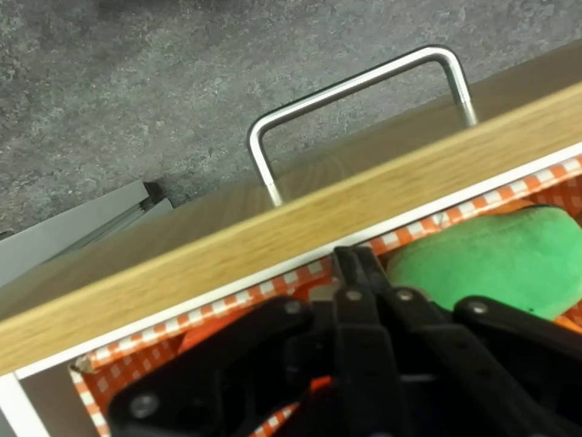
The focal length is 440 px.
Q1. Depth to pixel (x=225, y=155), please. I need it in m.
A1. 0.974 m.

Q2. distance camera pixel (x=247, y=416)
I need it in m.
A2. 0.105 m.

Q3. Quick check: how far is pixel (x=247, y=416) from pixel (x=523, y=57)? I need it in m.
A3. 1.063 m.

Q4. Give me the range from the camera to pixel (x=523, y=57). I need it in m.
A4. 0.962 m.

